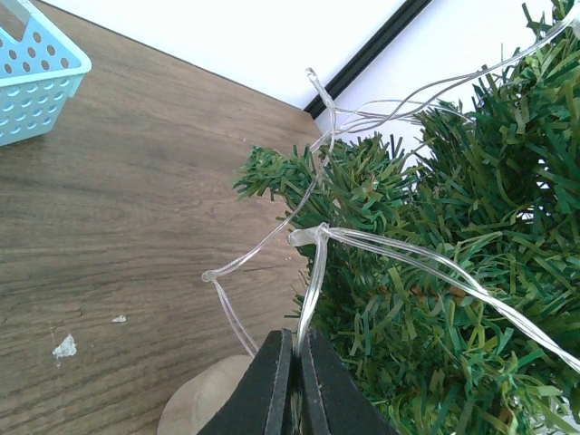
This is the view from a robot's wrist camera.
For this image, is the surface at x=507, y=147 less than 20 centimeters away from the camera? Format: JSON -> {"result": true}
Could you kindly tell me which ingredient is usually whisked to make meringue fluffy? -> Egg whites
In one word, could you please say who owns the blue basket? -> Unknown
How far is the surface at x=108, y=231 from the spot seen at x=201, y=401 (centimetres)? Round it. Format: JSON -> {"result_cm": 17}
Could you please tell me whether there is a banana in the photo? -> No, there is no banana in view.
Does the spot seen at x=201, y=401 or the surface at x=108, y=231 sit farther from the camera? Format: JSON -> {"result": "surface at x=108, y=231"}
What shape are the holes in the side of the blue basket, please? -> Round
